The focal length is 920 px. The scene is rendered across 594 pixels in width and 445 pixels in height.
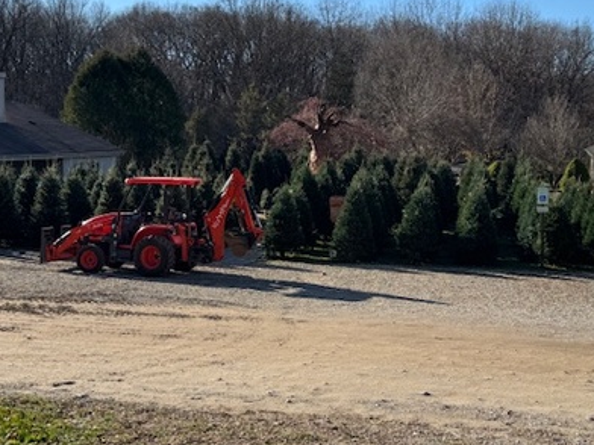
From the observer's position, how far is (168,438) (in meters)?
7.93

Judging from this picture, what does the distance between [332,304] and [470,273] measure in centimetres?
598

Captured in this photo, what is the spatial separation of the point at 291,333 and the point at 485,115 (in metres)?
37.0

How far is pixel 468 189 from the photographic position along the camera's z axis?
28.9 meters

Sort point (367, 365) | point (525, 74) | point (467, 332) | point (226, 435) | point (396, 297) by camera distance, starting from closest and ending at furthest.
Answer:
point (226, 435) < point (367, 365) < point (467, 332) < point (396, 297) < point (525, 74)

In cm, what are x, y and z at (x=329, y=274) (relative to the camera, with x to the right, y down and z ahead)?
(77, 123, 2177)

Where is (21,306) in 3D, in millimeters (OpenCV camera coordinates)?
(-4928, 1504, 16795)

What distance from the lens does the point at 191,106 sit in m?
68.0

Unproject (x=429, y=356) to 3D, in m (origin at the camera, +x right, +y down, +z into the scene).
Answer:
(1.82, 1.84, 12.68)

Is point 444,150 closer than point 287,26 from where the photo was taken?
Yes

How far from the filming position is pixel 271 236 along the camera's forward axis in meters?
24.3

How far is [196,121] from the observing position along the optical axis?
5931cm

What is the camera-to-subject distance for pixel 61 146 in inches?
1516

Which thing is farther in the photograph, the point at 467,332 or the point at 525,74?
the point at 525,74

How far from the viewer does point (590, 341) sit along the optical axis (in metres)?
14.6

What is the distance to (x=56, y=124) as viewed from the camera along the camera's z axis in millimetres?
41639

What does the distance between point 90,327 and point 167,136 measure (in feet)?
110

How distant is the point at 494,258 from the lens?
2386cm

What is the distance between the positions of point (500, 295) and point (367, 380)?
29.3 feet

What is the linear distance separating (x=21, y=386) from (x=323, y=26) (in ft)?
212

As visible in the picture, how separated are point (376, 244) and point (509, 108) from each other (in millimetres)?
38690

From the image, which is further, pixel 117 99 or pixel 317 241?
pixel 117 99

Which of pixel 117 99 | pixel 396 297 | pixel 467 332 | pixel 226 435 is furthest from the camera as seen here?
pixel 117 99
